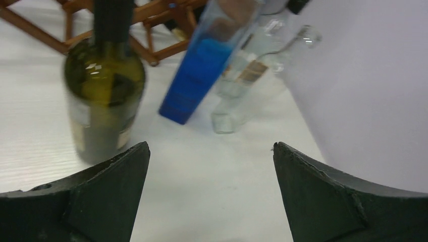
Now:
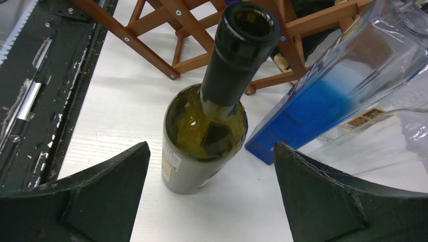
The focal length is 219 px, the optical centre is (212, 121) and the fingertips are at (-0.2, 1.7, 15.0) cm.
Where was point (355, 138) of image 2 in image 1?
[248, 90]
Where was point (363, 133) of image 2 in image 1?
[253, 85]
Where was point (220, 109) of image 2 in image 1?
[116, 47]
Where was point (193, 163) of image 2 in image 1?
[102, 111]
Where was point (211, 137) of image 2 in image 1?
[114, 79]
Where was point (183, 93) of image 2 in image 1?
[74, 48]
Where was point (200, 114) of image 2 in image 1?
[99, 58]
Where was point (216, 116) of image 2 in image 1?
[114, 55]
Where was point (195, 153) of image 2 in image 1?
[102, 99]
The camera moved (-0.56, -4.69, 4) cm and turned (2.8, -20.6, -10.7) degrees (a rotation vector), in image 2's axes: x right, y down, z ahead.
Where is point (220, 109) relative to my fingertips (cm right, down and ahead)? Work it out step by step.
Same point in image 1: (116, 47)
Lens distortion: small
Without the rotation = (116, 47) rotated by (-2.8, 20.6, 10.7) degrees = (213, 56)
Parallax in y = 56 - 109 = -53 px
Pixels from centre = 56 - 121 = -65 px
Depth = (focal length · move down - pixels from centre · move ahead) / parallax = (219 · (-4.69) - (-65) · 4) / (-53) = (-1027.11 - (-260)) / (-53) = -767.11 / (-53) = 14.5 cm
Right of the camera = (x - centre x) · depth / focal length = (220 - 212) · 14.5 / 219 = 0.5 cm
Down from the camera = (y - centre y) · depth / focal length = (109 - 121) · 14.5 / 219 = -0.8 cm
From the fingertips = (right, down, depth) - fingertips = (0.5, -0.8, 14.5) - (-0.2, 1.7, 15.0) = (0.7, -2.5, -0.5) cm
Between the fingers? no
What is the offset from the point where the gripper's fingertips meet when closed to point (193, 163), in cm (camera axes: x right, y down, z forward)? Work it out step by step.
Same point in image 1: (102, 111)
Lens distortion: small
Without the rotation = (102, 111) rotated by (-2.8, 20.6, 10.7) degrees = (191, 111)
Parallax in y = 111 - 163 = -52 px
Pixels from centre = 111 - 121 = -10 px
Depth = (focal length · move down - pixels from centre · move ahead) / parallax = (219 · (-4.69) - (-10) · 4) / (-52) = (-1027.11 - (-40)) / (-52) = -987.11 / (-52) = 19.0 cm
Right of the camera = (x - centre x) · depth / focal length = (193 - 212) · 19.0 / 219 = -1.6 cm
Down from the camera = (y - centre y) · depth / focal length = (163 - 121) · 19.0 / 219 = 3.6 cm
From the fingertips = (right, down, depth) - fingertips = (-1.6, 3.6, 19.0) - (-0.2, 1.7, 15.0) = (-1.4, 1.9, 4.0) cm
Between the fingers? no
